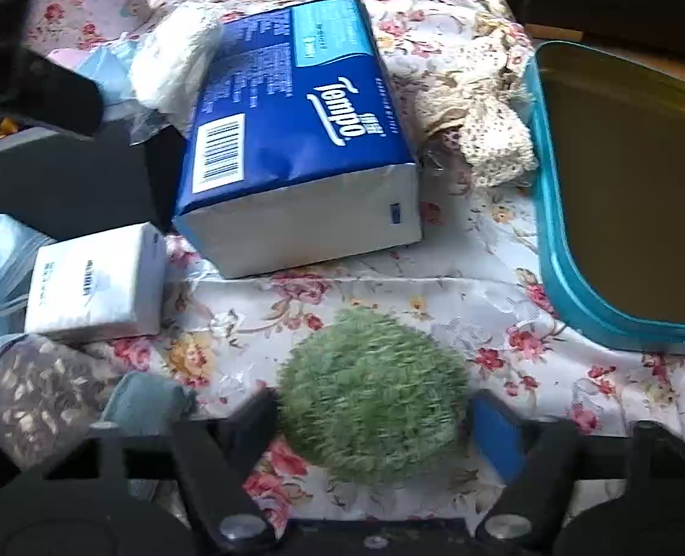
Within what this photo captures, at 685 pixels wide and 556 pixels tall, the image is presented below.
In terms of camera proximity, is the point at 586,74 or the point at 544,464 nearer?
the point at 544,464

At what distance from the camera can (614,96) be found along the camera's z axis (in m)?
0.259

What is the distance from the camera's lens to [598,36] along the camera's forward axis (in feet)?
2.959

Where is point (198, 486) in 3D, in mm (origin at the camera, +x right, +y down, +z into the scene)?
(-24, 34, 67)

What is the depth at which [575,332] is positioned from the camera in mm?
176

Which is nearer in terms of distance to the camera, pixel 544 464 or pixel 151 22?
pixel 544 464

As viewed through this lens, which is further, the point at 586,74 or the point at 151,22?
the point at 151,22

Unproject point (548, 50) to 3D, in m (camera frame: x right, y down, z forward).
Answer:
(0.128, -0.147, 0.241)

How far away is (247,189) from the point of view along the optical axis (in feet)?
0.538

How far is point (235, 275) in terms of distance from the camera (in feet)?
0.682

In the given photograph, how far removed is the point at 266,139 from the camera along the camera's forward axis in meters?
0.172

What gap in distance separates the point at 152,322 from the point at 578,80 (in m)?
0.299

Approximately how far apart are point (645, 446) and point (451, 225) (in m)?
0.156

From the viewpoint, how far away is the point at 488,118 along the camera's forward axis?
8.23 inches

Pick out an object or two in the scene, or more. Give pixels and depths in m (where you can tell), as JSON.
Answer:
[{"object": "teal tray", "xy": [546, 202], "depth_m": 0.189}, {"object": "lace cloth", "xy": [479, 120]}, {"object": "grey patterned pouch", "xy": [33, 403], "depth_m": 0.157}, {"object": "green fuzzy ball", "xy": [373, 394], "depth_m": 0.121}]

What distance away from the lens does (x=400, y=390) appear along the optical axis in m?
0.120

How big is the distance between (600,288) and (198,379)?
19.3 centimetres

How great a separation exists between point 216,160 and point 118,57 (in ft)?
0.478
